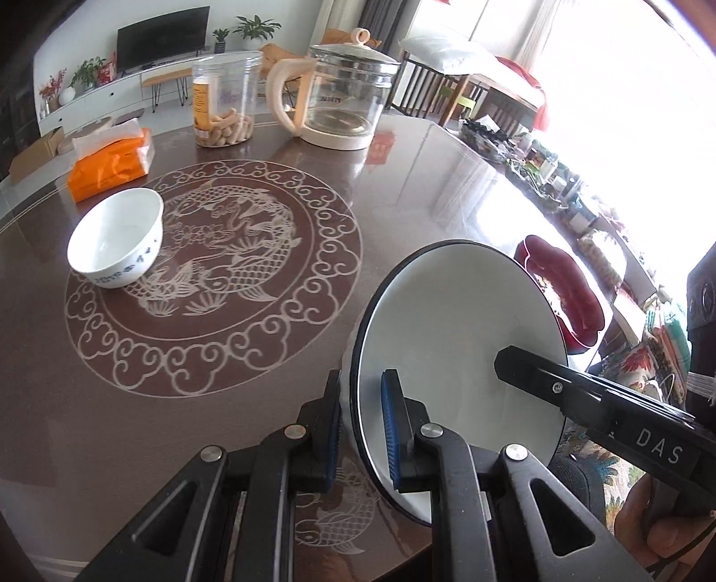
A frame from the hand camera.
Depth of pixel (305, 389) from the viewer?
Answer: 20.5 centimeters
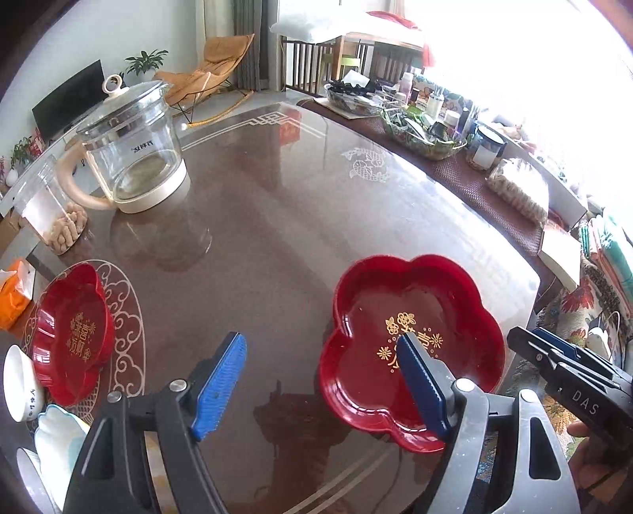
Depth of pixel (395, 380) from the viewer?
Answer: 19.1 centimeters
